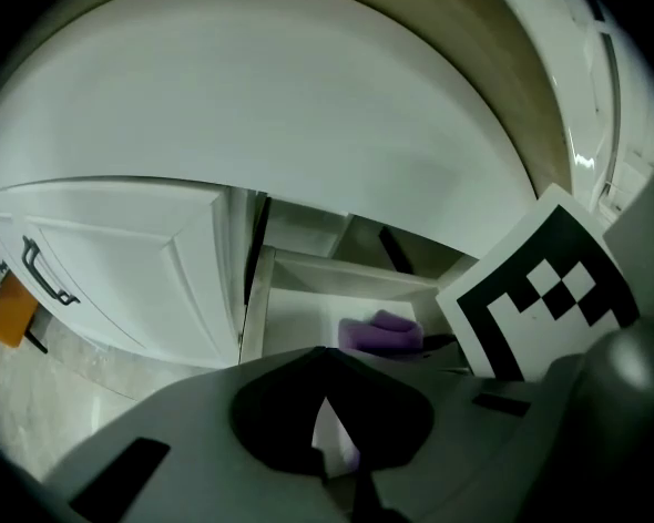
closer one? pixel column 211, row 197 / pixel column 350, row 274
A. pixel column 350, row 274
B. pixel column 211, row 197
B. pixel column 211, row 197
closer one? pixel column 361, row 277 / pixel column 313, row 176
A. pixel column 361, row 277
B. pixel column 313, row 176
B. pixel column 313, row 176
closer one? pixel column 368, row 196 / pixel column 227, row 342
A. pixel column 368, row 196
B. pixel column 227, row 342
A. pixel column 368, row 196
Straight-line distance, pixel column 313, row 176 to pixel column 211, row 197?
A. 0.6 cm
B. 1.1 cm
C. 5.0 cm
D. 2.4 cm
C. 5.0 cm
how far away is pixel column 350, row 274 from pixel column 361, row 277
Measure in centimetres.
1.6 cm
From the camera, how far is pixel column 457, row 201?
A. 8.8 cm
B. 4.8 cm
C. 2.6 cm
A. 8.8 cm
